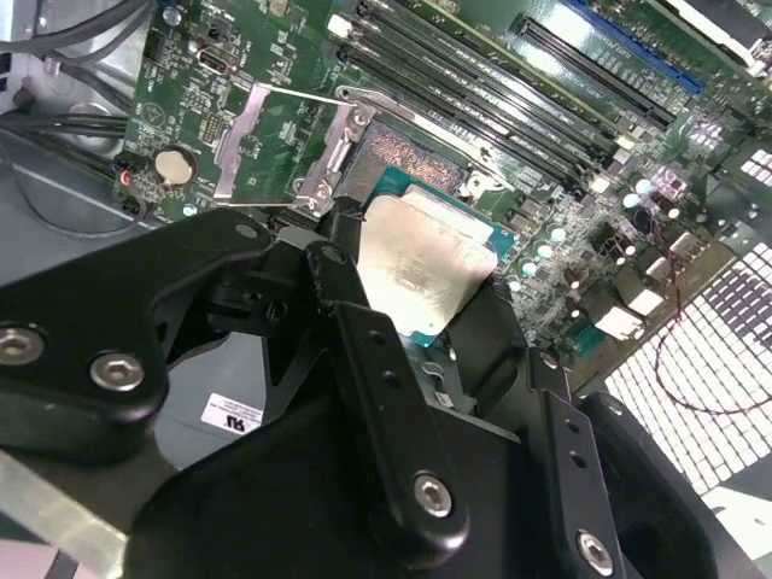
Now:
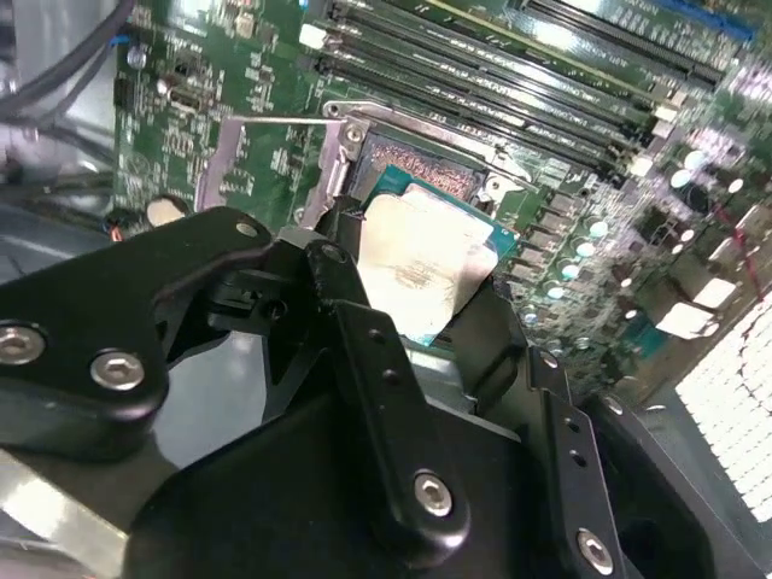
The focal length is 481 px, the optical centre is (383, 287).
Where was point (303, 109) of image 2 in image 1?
[317, 88]
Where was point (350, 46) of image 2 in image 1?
[369, 40]
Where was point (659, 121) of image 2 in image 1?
[620, 148]
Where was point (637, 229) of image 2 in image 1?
[590, 240]
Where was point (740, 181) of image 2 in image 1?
[677, 211]
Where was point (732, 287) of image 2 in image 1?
[660, 299]
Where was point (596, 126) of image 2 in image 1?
[568, 144]
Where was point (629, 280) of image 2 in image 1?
[577, 283]
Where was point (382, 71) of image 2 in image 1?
[394, 67]
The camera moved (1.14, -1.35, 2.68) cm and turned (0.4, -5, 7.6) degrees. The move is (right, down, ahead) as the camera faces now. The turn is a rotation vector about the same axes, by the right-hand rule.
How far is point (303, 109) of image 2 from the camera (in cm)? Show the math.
Same point in image 1: (317, 88)
Lens distortion: small
Without the rotation = (317, 88) rotated by (-0.4, 5, -7.6) degrees = (334, 102)
Shift in x = 334 − 303 = 31 px
Pixels from centre = 334 − 383 = -49 px
Depth = (focal length × move right − pixels from centre × move ahead) ÷ shift = (481 × 1.14 − (-49) × 2.68) ÷ 31 = (548.34 − (-131.32)) ÷ 31 = 679.66 ÷ 31 = 21.9 cm
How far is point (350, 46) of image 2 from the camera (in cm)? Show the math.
Same point in image 1: (369, 40)
Lens distortion: small
Without the rotation = (369, 40) rotated by (-0.4, 5, -7.6) degrees = (379, 46)
Shift in x = 379 − 350 = 29 px
Pixels from centre = 379 − 383 = -4 px
Depth = (focal length × move right − pixels from centre × move ahead) ÷ shift = (481 × 1.14 − (-4) × 2.68) ÷ 29 = (548.34 − (-10.72)) ÷ 29 = 559.06 ÷ 29 = 19.3 cm
